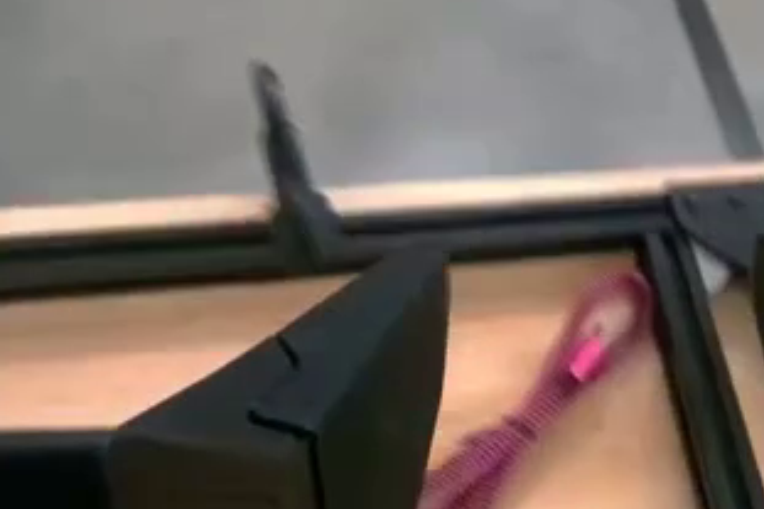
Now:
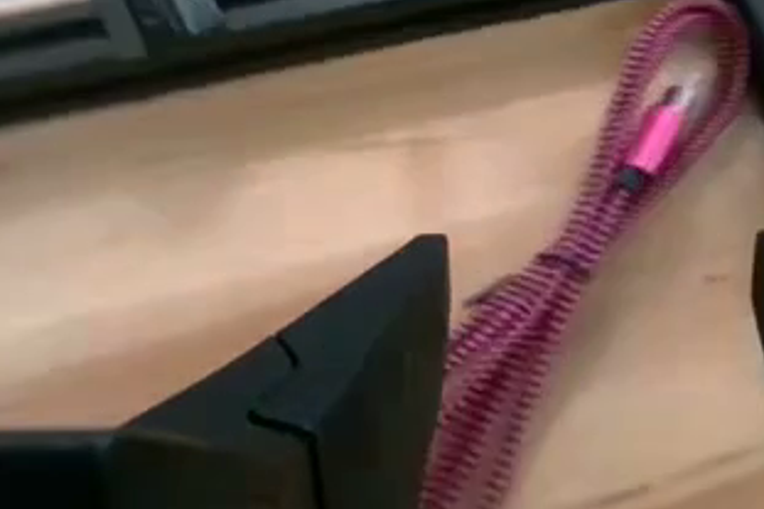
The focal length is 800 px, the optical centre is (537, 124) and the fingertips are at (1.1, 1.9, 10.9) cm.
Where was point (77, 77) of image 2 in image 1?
[238, 270]
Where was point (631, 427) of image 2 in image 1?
out of view
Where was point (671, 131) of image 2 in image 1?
[596, 353]
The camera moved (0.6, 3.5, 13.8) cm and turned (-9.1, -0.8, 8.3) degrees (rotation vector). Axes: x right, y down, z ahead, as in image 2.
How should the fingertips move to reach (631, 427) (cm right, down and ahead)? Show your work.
Match in image 1: out of view, so can't triangulate
Depth ≈ 17.3 cm
Right of the camera = (x - centre x) · depth / focal length = (631 - 537) · 17.3 / 800 = 2.0 cm
Down from the camera = (y - centre y) · depth / focal length = (427 - 124) · 17.3 / 800 = 6.6 cm
From the fingertips = (right, down, depth) - fingertips = (2.0, 6.6, 17.3) - (1.1, 1.9, 10.9) = (0.9, 4.7, 6.4) cm
Between the fingers? no
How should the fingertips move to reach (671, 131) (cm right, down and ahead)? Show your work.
Match in image 1: (596, 353)
Lens distortion: small
Without the rotation = (596, 353) rotated by (9.1, 0.8, -8.3) degrees = (628, 210)
Disparity in y = 210 - 131 = 79 px
Pixels from centre = 210 - 124 = 86 px
Depth = (focal length · move down - pixels from centre · move ahead) / disparity = (800 · 3.5 - 86 · 13.8) / 79 = (2800 - 1186.8) / 79 = 1613.2 / 79 = 20.4 cm
Right of the camera = (x - centre x) · depth / focal length = (671 - 537) · 20.4 / 800 = 3.4 cm
Down from the camera = (y - centre y) · depth / focal length = (131 - 124) · 20.4 / 800 = 0.2 cm
From the fingertips = (right, down, depth) - fingertips = (3.4, 0.2, 20.4) - (1.1, 1.9, 10.9) = (2.3, -1.7, 9.5) cm
Between the fingers? no
